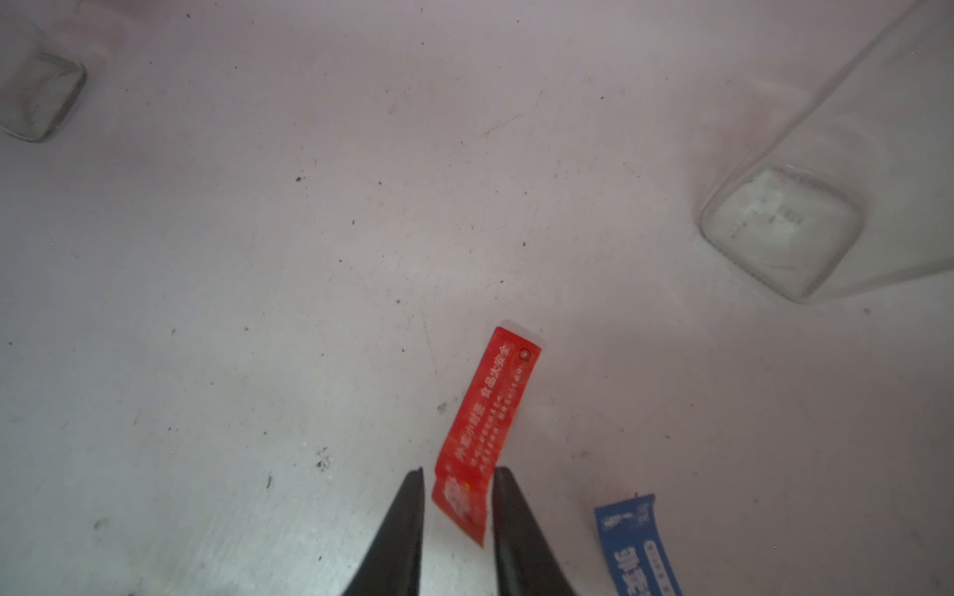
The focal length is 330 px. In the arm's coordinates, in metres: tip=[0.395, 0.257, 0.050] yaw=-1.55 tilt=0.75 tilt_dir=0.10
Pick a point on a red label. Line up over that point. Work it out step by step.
Red label: pixel (487, 412)
Where the gripper would land: (469, 464)
Gap right in the image ≈ 0.007 m
Gap up in the image ≈ 0.019 m
Image right, in the arm's axes = (cos(yaw), sin(yaw)) = (cos(-1.55), sin(-1.55)) = (0.021, -1.000)
Image up, in the arm's axes = (-sin(yaw), cos(yaw)) = (1.000, 0.021)
Move = gap right · image right + gap up · image up = 0.007 · (0.021, -1.000) + 0.019 · (1.000, 0.021) = (0.019, -0.007) m
Target = tip + move = (0.395, 0.257) + (0.019, -0.007) = (0.414, 0.250) m
Length of the move = √(0.019² + (-0.007)²) = 0.02025 m
Already lined up (within 0.02 m)? 0.02025 ≥ 0.02, so no
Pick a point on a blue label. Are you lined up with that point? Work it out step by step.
Blue label: pixel (635, 546)
Where the gripper would land: (469, 464)
Gap right in the image ≈ 0.061 m
Gap up in the image ≈ -0.024 m
Image right, in the arm's axes = (cos(yaw), sin(yaw)) = (cos(-1.55), sin(-1.55)) = (0.021, -1.000)
Image up, in the arm's axes = (-sin(yaw), cos(yaw)) = (1.000, 0.021)
Move = gap right · image right + gap up · image up = 0.061 · (0.021, -1.000) + (-0.024) · (1.000, 0.021) = (-0.023, -0.062) m
Target = tip + move = (0.395, 0.257) + (-0.023, -0.062) = (0.372, 0.195) m
Length of the move = √((-0.023)² + (-0.062)²) = 0.066 m
Lined up (within 0.02 m)? 0.066 ≥ 0.02, so no
